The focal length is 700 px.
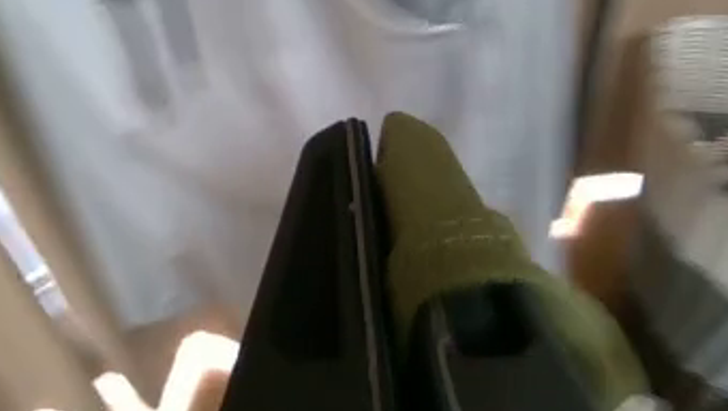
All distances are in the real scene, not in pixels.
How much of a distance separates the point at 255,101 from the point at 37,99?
0.876 ft

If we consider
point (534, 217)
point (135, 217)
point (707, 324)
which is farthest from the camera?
point (707, 324)

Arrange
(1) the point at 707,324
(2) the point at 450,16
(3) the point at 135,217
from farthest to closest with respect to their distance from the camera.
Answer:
(1) the point at 707,324 > (3) the point at 135,217 > (2) the point at 450,16

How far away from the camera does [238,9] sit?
0.364 meters

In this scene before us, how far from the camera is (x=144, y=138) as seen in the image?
0.524 m

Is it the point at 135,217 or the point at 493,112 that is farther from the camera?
the point at 135,217

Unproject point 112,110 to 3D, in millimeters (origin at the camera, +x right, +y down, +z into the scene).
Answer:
(-192, -73, 519)

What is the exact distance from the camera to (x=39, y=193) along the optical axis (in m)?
0.673

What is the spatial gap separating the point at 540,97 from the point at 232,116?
0.191 m

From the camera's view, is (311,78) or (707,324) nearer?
(311,78)

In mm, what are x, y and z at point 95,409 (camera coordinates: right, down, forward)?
(-380, 288, 977)

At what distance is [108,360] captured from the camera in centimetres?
90.2

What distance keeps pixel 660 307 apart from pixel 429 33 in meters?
0.670

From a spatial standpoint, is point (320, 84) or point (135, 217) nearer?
point (320, 84)

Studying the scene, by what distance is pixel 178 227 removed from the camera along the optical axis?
60.7 centimetres

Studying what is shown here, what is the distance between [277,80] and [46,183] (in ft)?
1.293

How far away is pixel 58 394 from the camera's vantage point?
942 mm

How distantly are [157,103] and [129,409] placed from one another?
67.4cm

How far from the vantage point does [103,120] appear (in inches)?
21.11

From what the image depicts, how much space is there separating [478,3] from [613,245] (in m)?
0.943

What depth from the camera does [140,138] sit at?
1.723 feet

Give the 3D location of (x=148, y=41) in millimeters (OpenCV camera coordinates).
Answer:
(-139, -107, 440)

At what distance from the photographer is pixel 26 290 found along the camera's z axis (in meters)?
0.760
